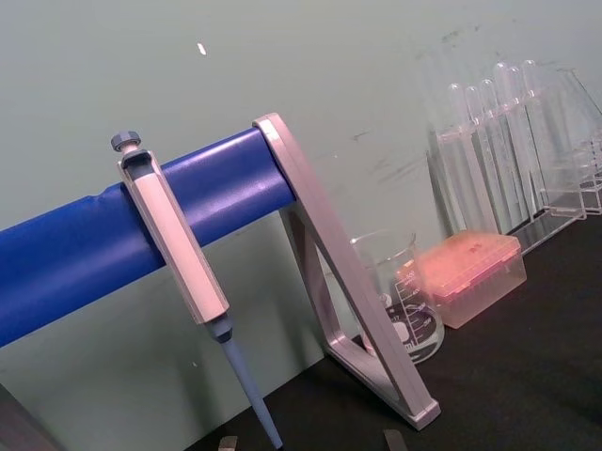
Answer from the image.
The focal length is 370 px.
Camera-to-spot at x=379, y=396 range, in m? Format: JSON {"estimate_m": 0.354}
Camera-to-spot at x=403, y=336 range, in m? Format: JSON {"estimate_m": 0.373}
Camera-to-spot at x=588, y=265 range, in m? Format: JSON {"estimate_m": 0.411}
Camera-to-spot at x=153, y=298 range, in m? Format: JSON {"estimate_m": 0.407}
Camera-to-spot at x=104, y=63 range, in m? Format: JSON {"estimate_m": 0.381}
